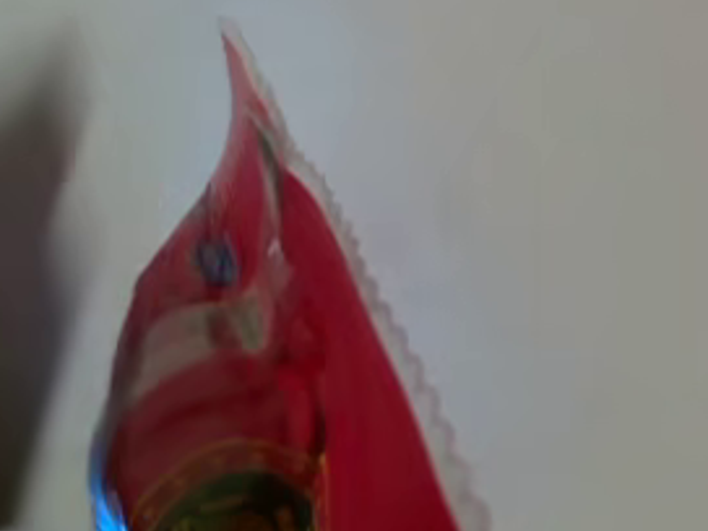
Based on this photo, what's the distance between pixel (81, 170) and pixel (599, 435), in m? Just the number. 0.137
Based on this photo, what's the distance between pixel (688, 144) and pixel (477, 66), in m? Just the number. 0.045
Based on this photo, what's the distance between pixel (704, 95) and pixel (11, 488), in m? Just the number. 0.184
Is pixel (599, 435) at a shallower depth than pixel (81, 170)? No
